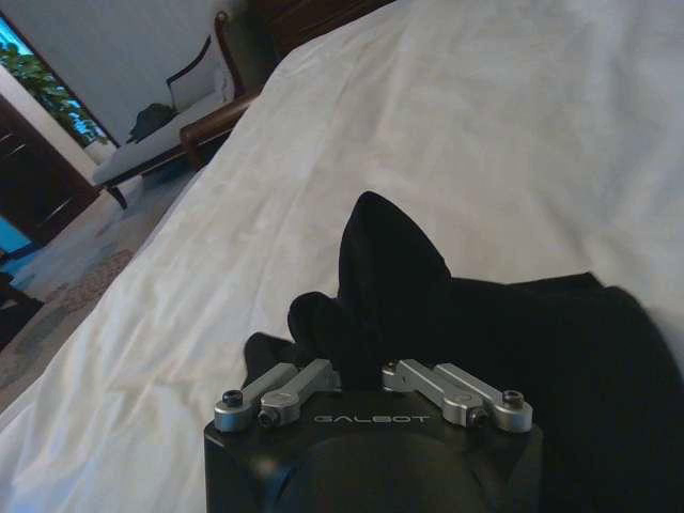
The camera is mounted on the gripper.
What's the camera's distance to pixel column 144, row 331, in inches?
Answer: around 19.7 inches
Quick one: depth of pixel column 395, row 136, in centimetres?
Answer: around 55.2 centimetres
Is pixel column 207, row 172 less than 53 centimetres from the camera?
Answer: no
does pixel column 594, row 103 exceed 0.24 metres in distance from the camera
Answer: yes
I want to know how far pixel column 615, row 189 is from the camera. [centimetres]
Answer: around 32.1 centimetres
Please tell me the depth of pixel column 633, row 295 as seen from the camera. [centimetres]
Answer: around 25.8 centimetres
